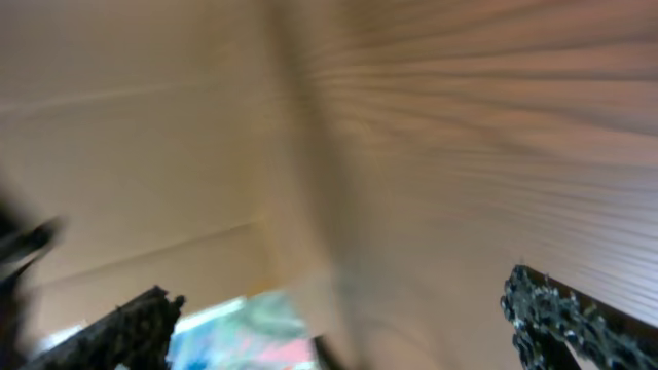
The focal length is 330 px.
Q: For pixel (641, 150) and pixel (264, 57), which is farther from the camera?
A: Pixel (264, 57), by depth.
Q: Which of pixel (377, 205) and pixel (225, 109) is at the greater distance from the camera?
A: Pixel (225, 109) lies farther out.
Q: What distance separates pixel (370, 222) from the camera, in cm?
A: Maybe 31.7 centimeters.
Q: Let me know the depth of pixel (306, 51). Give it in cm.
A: Maybe 35.5 centimeters.
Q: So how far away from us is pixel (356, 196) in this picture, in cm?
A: That's 33.2 centimeters.
